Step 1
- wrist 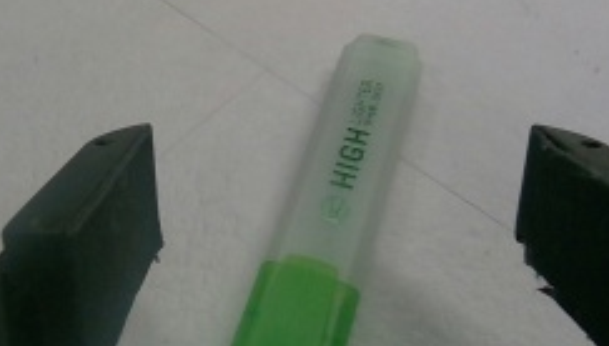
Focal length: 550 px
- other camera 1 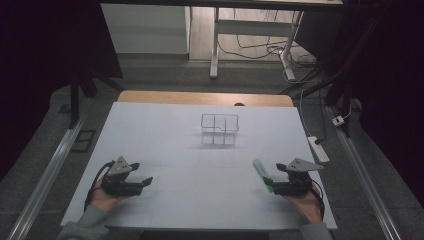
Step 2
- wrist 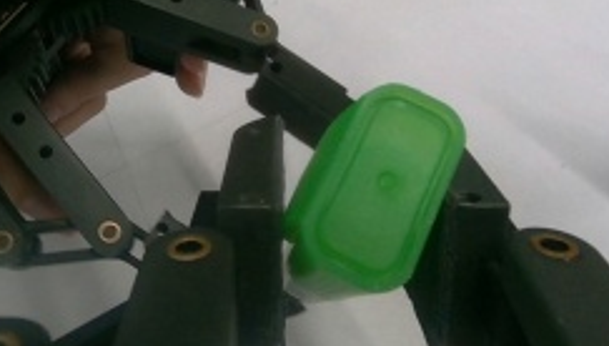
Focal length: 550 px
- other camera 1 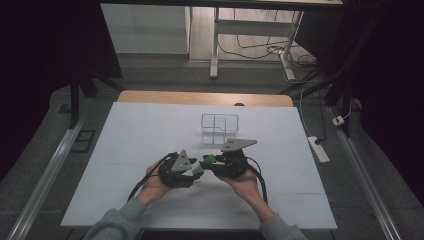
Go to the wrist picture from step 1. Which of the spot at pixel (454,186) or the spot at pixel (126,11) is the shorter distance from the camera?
The spot at pixel (454,186).
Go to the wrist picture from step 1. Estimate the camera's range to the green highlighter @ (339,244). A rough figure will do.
13 cm.
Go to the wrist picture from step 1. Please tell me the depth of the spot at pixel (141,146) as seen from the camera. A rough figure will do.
9 cm.
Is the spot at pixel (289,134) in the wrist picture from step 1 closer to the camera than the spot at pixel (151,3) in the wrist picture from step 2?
No.
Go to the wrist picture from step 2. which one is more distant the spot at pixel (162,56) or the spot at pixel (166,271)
The spot at pixel (162,56).
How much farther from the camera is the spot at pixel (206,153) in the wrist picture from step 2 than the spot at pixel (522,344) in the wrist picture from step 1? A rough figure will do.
13 cm.
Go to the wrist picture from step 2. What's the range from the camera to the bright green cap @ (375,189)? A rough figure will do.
8 cm.
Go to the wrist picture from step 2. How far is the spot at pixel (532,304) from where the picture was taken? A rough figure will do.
7 cm.
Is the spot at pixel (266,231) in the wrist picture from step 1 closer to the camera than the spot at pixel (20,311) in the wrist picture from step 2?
Yes.
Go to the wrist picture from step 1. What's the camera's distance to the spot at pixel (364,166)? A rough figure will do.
15 cm.
